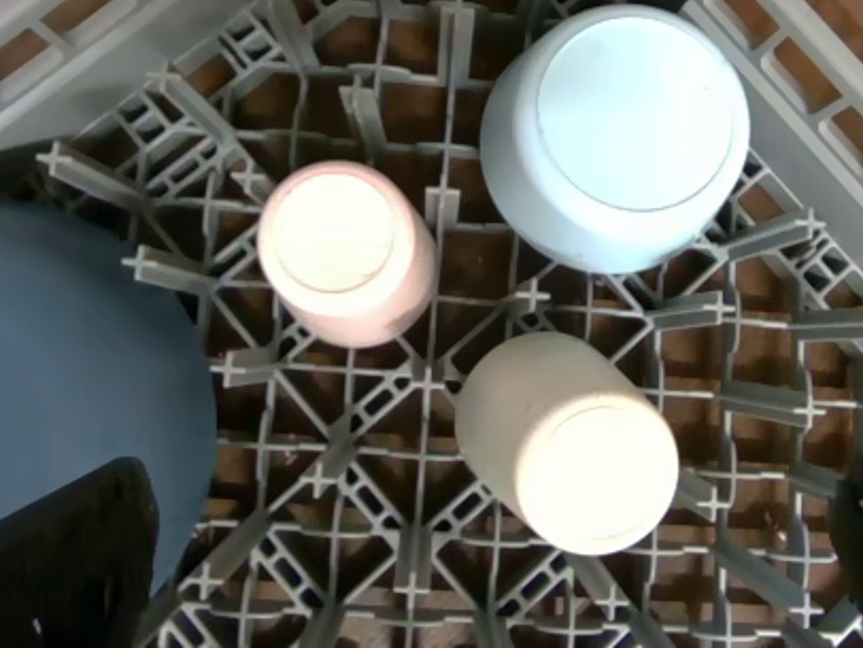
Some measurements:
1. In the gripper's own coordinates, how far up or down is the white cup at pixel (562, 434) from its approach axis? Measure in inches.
2.9 down
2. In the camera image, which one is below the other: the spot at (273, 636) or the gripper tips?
the spot at (273, 636)
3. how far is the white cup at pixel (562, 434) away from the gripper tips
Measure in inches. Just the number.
5.4
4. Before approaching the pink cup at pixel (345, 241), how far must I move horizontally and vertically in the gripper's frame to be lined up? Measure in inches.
2.0 left / 1.0 down
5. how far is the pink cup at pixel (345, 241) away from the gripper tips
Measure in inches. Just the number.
6.5
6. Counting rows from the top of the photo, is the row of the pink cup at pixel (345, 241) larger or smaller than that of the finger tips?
smaller
